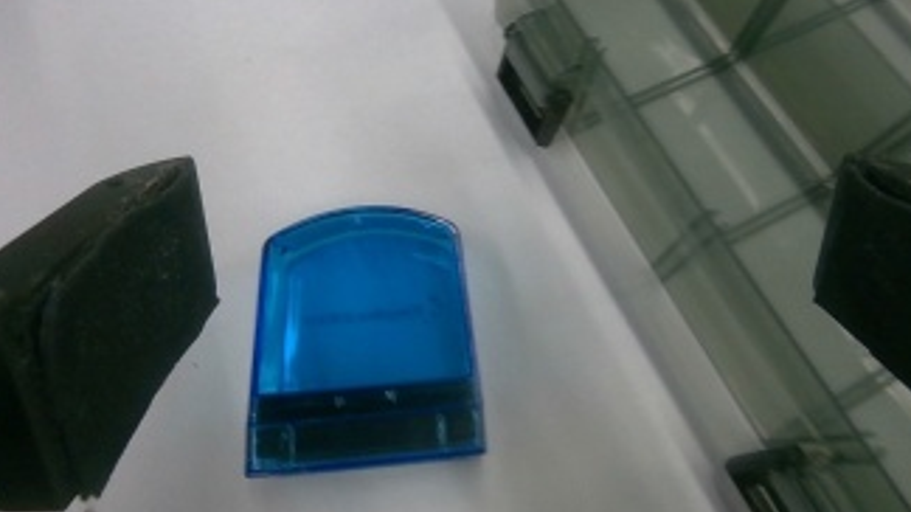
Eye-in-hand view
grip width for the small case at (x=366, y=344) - 4.8 cm
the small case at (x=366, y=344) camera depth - 13.5 cm
